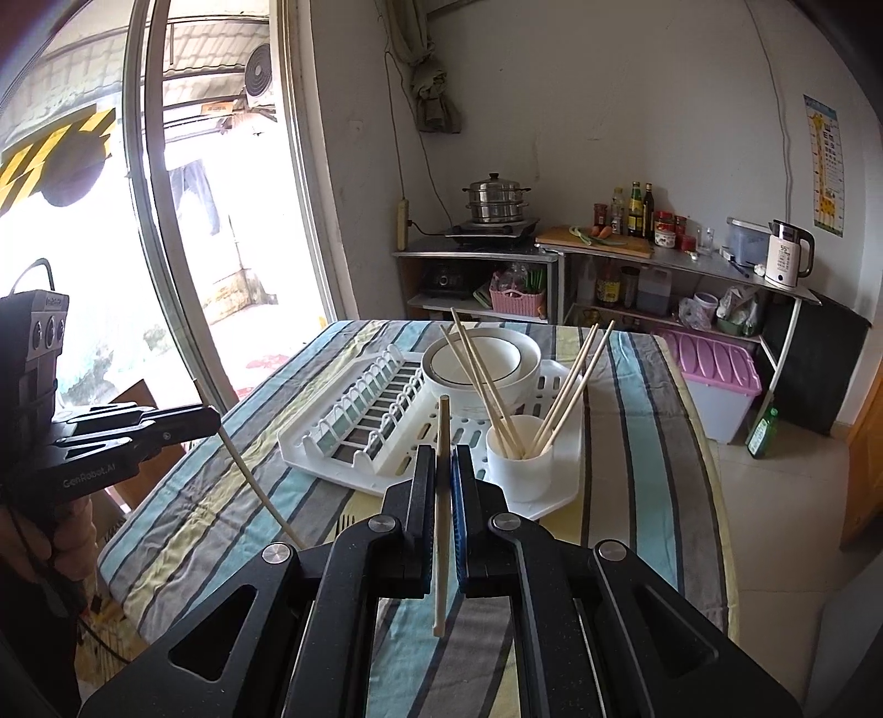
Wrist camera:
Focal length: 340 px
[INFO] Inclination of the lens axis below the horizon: 30°
